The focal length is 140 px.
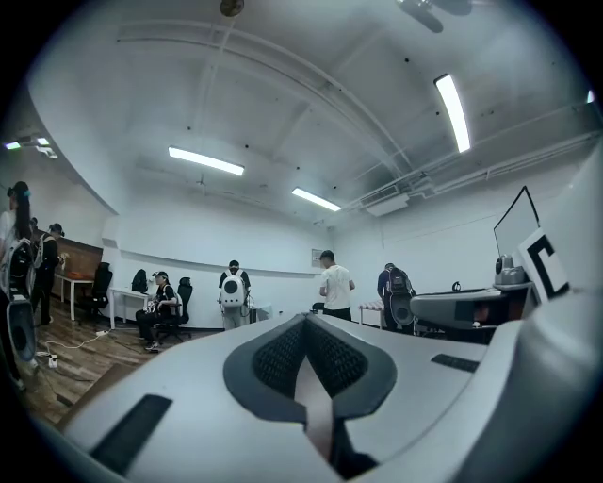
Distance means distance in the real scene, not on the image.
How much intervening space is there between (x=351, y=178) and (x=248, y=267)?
3517mm

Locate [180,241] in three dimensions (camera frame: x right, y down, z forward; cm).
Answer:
(-295.1, -2.7, 276.7)

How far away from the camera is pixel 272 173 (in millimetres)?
3151

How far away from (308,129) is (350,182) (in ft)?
5.813

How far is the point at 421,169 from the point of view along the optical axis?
2.096 meters

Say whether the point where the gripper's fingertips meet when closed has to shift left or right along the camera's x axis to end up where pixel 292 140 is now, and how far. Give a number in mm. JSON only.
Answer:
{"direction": "left", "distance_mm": 242}

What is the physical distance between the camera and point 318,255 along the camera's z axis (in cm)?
494.5

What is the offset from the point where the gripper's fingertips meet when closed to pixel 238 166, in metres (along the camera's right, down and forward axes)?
(-1.122, -1.348, 2.012)

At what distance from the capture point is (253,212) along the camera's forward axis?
12.976 feet

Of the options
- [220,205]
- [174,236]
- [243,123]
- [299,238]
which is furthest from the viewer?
[299,238]

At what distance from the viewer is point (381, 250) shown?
3.808 m

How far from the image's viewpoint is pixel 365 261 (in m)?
4.162

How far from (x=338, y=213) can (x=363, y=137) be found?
2.468 m

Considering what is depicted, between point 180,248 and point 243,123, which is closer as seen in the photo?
point 243,123

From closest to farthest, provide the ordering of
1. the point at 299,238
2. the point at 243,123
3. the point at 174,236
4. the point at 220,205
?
the point at 243,123, the point at 174,236, the point at 220,205, the point at 299,238

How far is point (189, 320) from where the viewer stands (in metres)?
2.534

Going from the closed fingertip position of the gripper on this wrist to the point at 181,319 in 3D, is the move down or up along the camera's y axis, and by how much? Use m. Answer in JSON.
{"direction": "down", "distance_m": 1.424}

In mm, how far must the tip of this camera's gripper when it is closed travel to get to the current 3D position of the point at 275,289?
4114

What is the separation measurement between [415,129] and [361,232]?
3.162 m

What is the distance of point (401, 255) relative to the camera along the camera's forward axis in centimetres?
331.0

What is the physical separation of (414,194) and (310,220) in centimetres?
318.7

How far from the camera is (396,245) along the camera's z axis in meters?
3.472

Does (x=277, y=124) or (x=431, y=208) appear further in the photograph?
(x=431, y=208)

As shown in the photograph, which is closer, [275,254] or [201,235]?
[201,235]

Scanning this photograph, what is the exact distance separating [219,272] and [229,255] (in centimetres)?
49.8

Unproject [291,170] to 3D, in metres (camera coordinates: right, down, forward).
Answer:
(-0.307, -1.686, 3.089)

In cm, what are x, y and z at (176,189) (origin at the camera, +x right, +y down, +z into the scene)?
(-331.6, -139.9, 283.7)
